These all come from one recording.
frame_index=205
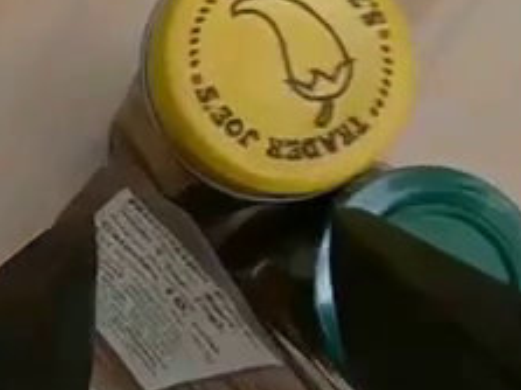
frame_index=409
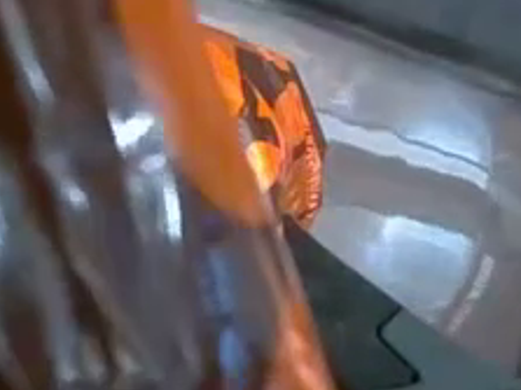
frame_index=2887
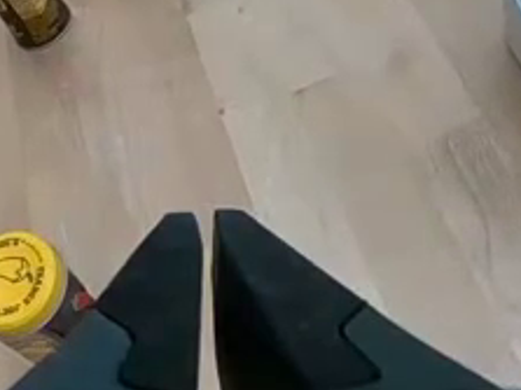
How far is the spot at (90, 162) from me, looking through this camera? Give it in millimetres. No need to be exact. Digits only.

496

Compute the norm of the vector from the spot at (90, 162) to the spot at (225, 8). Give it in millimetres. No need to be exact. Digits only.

148

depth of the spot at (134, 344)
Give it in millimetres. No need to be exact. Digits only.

67

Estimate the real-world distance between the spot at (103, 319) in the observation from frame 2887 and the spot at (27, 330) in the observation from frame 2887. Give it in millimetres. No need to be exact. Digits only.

286

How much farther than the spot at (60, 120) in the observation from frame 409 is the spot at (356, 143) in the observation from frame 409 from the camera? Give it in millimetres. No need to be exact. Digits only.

188

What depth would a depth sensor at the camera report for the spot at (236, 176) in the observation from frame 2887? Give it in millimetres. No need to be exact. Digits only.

469

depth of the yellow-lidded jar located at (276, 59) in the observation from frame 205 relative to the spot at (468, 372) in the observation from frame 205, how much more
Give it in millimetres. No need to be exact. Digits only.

64

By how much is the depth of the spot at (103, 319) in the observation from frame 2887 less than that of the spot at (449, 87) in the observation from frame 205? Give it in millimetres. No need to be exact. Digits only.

193

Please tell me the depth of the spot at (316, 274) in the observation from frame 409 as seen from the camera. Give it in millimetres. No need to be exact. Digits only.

86

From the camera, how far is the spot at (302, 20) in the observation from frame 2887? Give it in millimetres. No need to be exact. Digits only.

514

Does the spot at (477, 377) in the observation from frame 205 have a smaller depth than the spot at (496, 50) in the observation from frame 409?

Yes

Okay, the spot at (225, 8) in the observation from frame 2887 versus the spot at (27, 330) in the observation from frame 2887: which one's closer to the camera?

spot at (27, 330) in the observation from frame 2887

